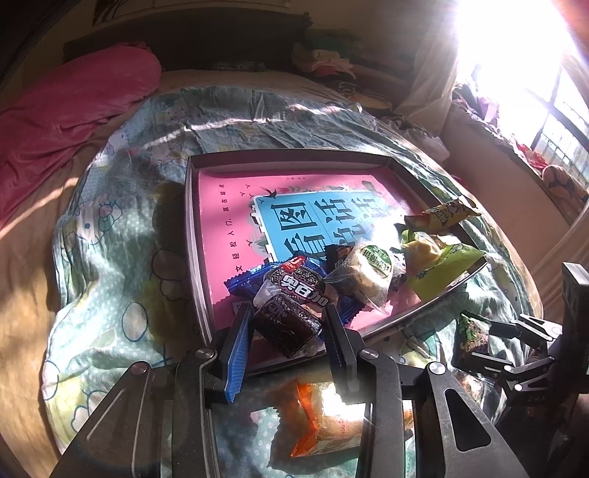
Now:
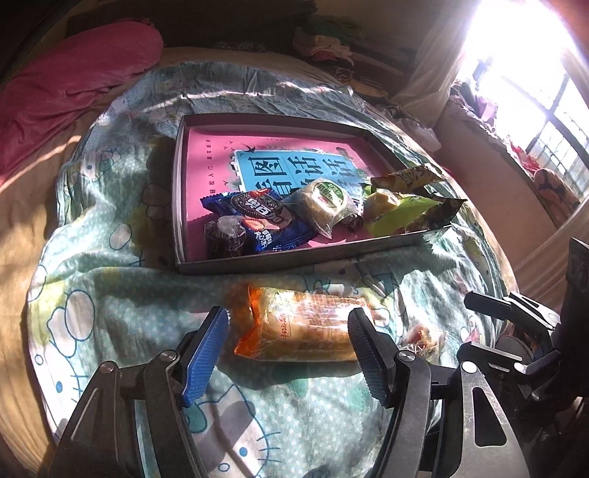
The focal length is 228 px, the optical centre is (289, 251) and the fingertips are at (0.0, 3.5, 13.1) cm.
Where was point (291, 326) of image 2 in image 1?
[349, 425]
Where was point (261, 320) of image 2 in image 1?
[317, 424]
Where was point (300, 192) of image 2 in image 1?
[347, 265]
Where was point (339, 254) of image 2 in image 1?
[388, 327]
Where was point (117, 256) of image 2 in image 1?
[137, 355]
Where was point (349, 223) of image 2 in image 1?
[393, 283]
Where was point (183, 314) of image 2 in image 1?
[228, 419]
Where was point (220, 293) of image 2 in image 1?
[266, 392]
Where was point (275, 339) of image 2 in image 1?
[333, 439]
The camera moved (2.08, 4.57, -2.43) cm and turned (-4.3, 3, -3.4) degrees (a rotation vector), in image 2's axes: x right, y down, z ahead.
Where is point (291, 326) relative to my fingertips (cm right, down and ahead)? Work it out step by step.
Match in image 1: (349, 425)
Lens distortion: too large to triangulate
Depth by eye ≈ 12.8 cm
Right of the camera = (x − centre x) × depth / focal length = (291 − 289) × 12.8 / 228 = 0.1 cm
Down from the camera = (y − centre y) × depth / focal length = (326 − 251) × 12.8 / 228 = 4.2 cm
Offset = (right, down, depth) − fingertips = (0.1, 4.2, 12.8) − (0.0, 3.5, 13.1) = (0.1, 0.7, -0.3) cm
Between the fingers? yes
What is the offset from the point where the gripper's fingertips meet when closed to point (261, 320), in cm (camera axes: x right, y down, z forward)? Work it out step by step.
Match in image 1: (317, 424)
Lens distortion: too large to triangulate
Depth by eye ≈ 12.5 cm
Right of the camera = (x − centre x) × depth / focal length = (261 − 289) × 12.5 / 228 = -1.5 cm
Down from the camera = (y − centre y) × depth / focal length = (320 − 251) × 12.5 / 228 = 3.8 cm
Offset = (right, down, depth) − fingertips = (-1.5, 3.8, 12.5) − (0.0, 3.5, 13.1) = (-1.5, 0.3, -0.6) cm
Between the fingers? yes
